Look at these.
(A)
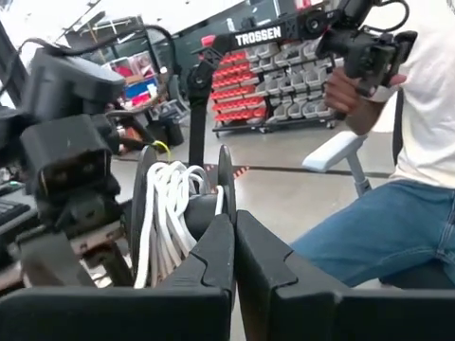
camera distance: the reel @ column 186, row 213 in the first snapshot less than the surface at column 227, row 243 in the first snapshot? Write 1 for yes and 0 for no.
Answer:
0
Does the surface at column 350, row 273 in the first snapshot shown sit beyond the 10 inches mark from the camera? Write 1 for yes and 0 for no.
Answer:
1
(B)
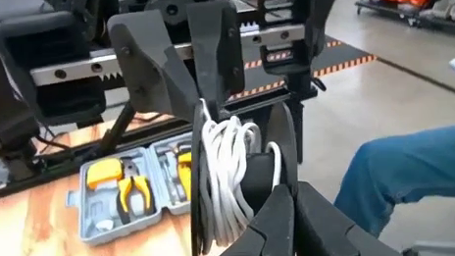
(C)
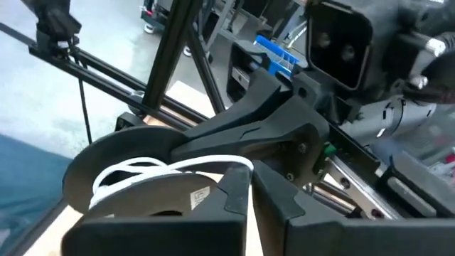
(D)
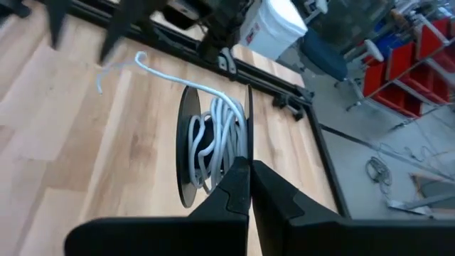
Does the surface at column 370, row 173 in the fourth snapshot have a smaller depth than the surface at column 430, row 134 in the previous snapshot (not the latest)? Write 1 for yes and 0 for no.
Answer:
0
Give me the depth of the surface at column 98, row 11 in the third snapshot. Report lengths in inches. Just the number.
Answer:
83.8
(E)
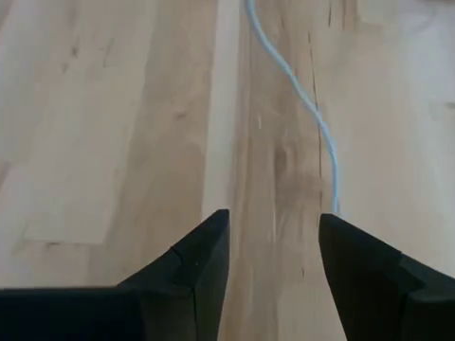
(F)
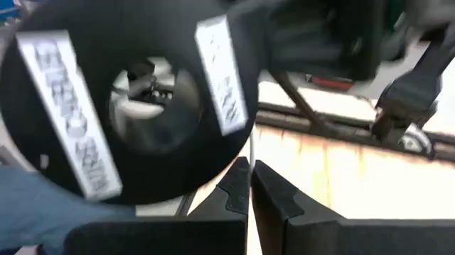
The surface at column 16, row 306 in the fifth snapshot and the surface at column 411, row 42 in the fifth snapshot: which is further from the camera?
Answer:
surface at column 411, row 42 in the fifth snapshot
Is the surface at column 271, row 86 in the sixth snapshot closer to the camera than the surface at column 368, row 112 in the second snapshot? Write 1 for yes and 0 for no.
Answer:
1
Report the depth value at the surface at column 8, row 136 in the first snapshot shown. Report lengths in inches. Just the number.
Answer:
9.5
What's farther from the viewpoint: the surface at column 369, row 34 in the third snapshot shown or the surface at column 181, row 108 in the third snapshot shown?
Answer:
surface at column 181, row 108 in the third snapshot shown
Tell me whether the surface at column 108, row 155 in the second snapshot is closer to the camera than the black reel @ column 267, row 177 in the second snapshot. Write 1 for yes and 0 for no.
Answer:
0
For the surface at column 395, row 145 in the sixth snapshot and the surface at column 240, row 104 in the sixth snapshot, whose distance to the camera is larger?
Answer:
surface at column 395, row 145 in the sixth snapshot
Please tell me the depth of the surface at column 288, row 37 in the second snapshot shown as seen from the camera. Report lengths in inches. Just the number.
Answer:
8.4
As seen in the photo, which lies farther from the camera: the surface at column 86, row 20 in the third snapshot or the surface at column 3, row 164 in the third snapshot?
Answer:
surface at column 86, row 20 in the third snapshot
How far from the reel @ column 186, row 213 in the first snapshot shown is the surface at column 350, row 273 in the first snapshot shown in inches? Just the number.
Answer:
24.3
